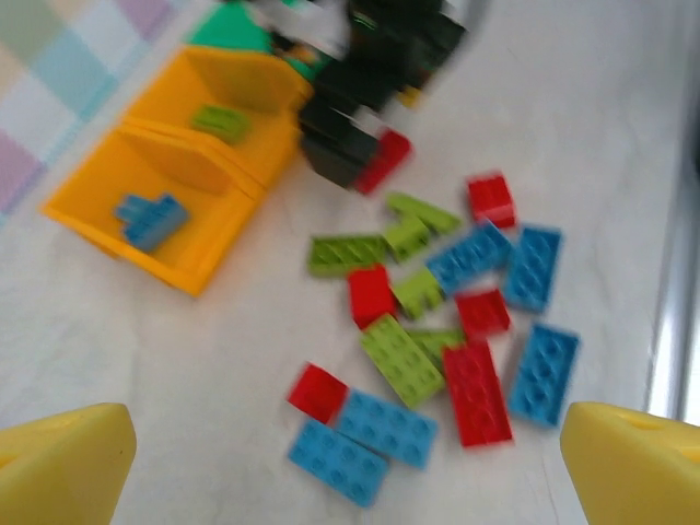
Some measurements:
Does the lime green brick at <397, 356> have a width above 2 cm? Yes or no? yes
In camera-relative terms, what left/right, up/down and forward/back movement carries the lime green brick at <397, 356> to the position of the small blue brick at <351, 469>? (in cm) No need to be exact. Positive means right and down and forward. (-3, 7, -2)
Quick one: the small blue brick at <351, 469> wider than 1.8 cm? Yes or no? yes
